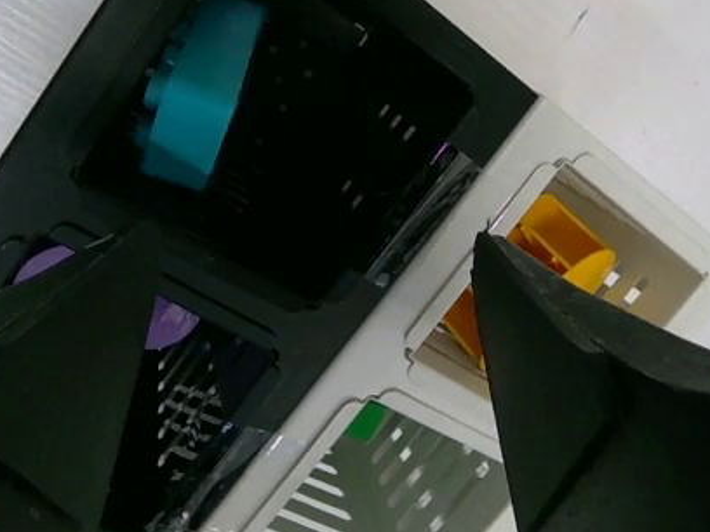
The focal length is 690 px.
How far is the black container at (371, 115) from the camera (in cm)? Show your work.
Actual size ≈ 10.5 cm
Edge pixels: (39, 101), (344, 340)
Size in the image = √((344 - 39)² + (340 - 101)²) = 387 px
Distance = focal length × actual size / size in the image = 690 × 10.5 / 387 = 18.7 cm
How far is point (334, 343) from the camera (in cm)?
19.9
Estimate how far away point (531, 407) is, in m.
0.10
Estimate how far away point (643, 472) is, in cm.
6.6
